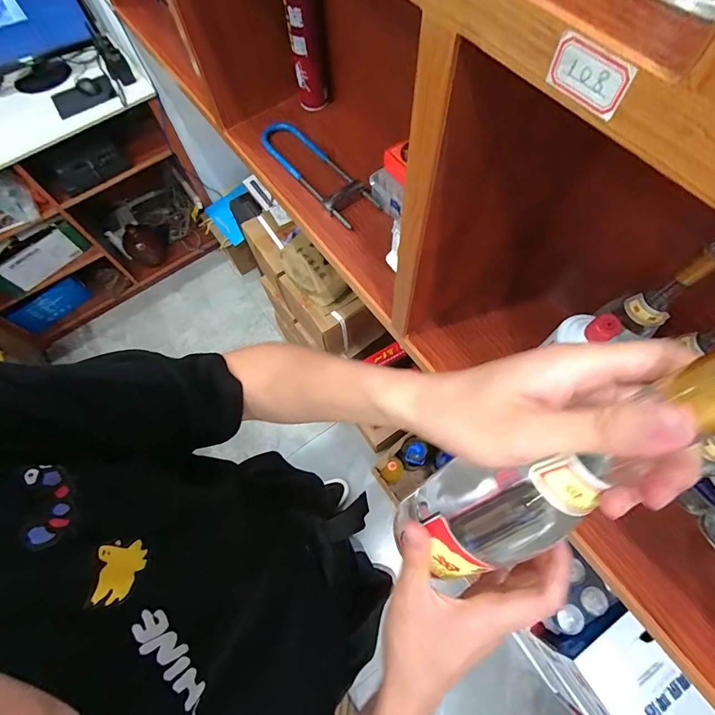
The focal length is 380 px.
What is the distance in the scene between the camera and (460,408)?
7.81 inches

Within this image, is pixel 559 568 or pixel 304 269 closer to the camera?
pixel 559 568

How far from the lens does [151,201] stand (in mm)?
2104

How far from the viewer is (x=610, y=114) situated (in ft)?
0.64

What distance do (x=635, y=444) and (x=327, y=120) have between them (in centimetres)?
100.5

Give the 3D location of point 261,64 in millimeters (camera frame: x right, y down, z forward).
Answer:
(-295, -899, 1173)

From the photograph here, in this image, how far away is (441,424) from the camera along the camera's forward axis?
206mm

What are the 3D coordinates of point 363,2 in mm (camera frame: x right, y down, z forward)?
(10, -599, 645)

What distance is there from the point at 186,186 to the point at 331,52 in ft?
5.03

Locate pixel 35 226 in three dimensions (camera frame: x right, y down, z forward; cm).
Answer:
(-122.6, -49.9, 145.6)

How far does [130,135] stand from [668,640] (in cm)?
191.4

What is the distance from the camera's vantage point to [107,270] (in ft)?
6.41

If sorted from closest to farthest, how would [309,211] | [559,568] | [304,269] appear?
[559,568]
[309,211]
[304,269]

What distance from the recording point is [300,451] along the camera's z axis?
1605 millimetres

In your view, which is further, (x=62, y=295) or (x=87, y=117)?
(x=62, y=295)

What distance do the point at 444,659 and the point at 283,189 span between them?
0.81 m

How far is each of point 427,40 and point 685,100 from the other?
171 millimetres

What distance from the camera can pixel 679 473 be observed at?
0.534 ft

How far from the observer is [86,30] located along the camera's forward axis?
130.9 centimetres

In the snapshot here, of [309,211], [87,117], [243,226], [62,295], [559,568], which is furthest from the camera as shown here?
[62,295]

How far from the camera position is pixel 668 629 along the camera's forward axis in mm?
494

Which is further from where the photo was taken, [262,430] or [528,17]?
[262,430]

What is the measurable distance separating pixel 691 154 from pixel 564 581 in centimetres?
23.9
